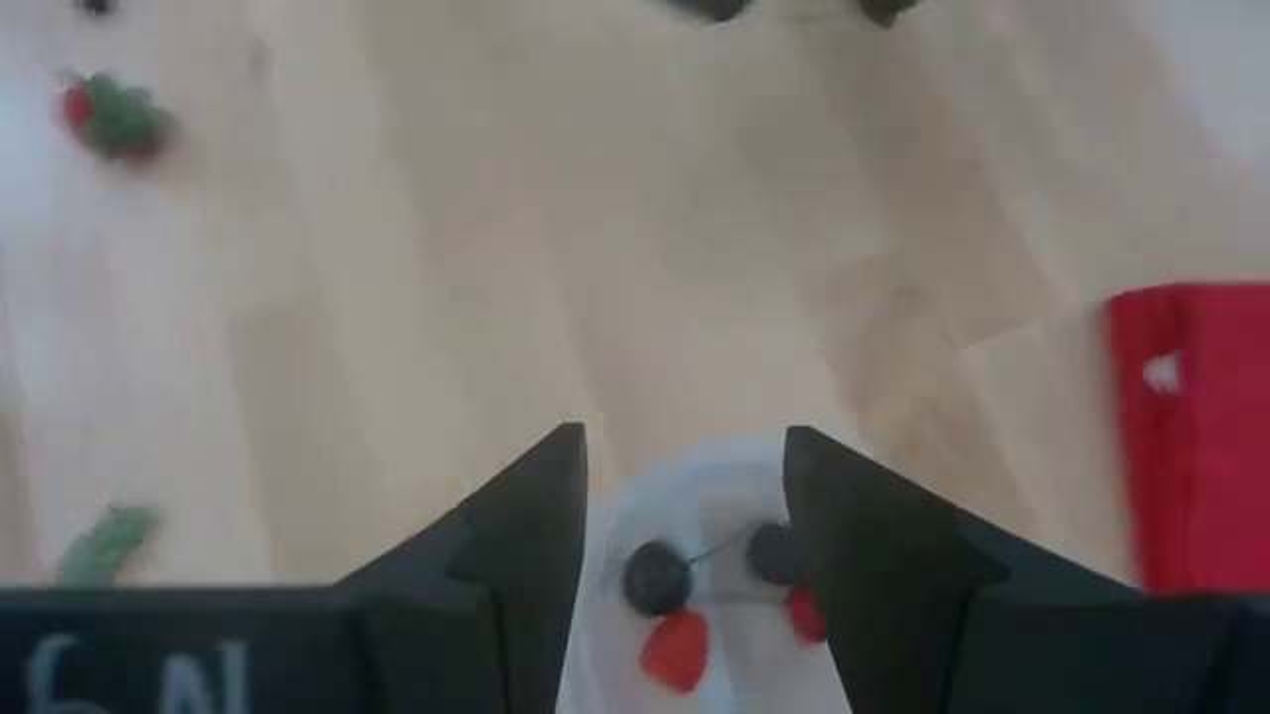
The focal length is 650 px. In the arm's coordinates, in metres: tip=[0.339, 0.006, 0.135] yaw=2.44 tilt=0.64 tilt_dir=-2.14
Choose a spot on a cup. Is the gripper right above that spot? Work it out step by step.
Cup: at (695, 536)
Going straight down, the gripper lands at: (700, 504)
Offset right in the picture ≈ -0.002 m
Offset up in the picture ≈ -0.012 m
Picture right, in the arm's axes = (cos(yaw), sin(yaw)) = (cos(2.44), sin(2.44)) = (-0.764, 0.645)
Picture up, in the arm's axes = (-sin(yaw), cos(yaw)) = (-0.645, -0.764)
Move = offset right · picture right + offset up · picture up = -0.002 · (-0.764, 0.645) + (-0.012) · (-0.645, -0.764) = (0.009, 0.008) m
New position = tip + move = (0.339, 0.006) + (0.009, 0.008) = (0.348, 0.014) m
Length of the move = √(0.009² + 0.008²) = 0.012 m
Lined up (within 0.02 m)? 0.012 < 0.02, so yes
